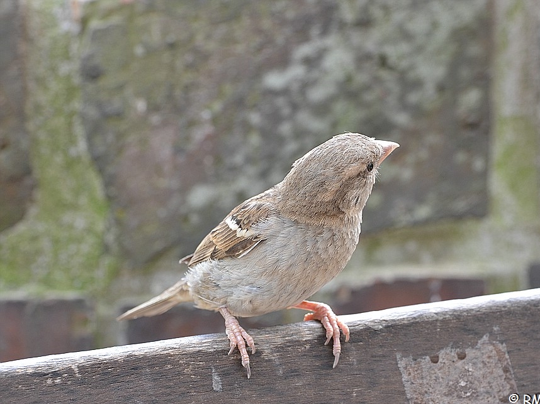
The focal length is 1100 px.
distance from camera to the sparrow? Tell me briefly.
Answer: Depth: 45.4 cm.
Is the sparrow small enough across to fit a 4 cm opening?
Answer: No
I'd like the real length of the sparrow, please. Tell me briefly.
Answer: Around 13.5 cm, longest side.
